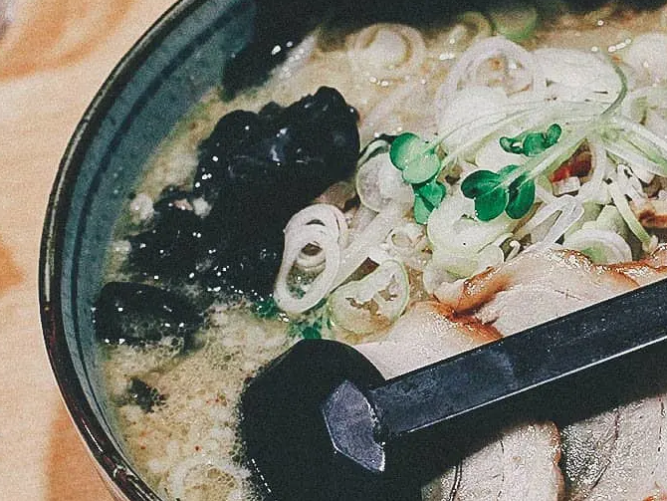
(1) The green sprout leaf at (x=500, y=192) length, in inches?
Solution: Roughly 0.6 in.
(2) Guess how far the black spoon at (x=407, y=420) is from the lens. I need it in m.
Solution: Roughly 0.340 m.
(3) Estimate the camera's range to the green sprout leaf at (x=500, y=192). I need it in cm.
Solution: Roughly 38.5 cm.
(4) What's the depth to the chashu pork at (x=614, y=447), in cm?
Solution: Roughly 35.7 cm.
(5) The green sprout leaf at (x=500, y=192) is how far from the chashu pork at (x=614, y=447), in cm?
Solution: Roughly 6.5 cm.
